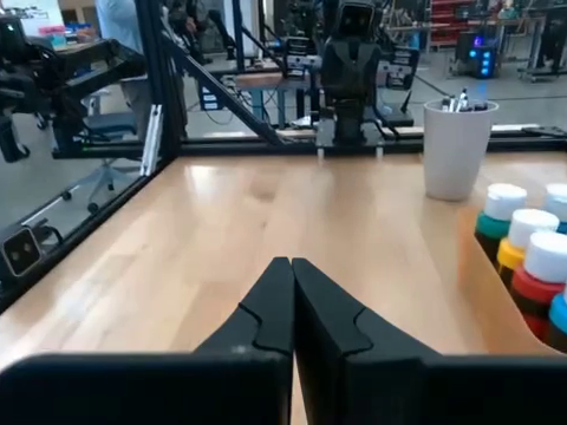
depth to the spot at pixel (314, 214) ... 52.2 centimetres
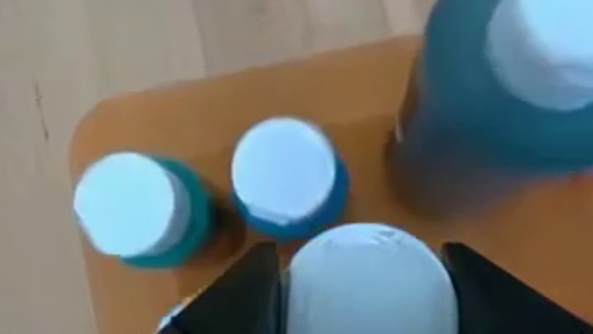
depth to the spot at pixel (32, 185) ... 27.3 centimetres
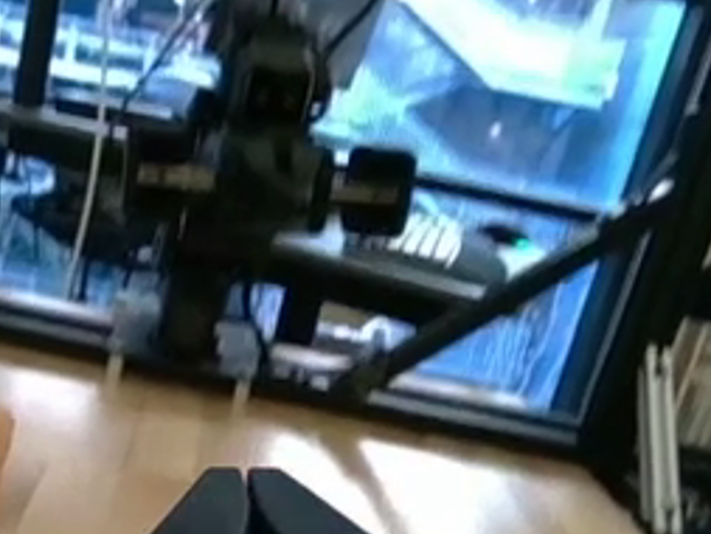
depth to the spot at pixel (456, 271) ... 117.0 centimetres
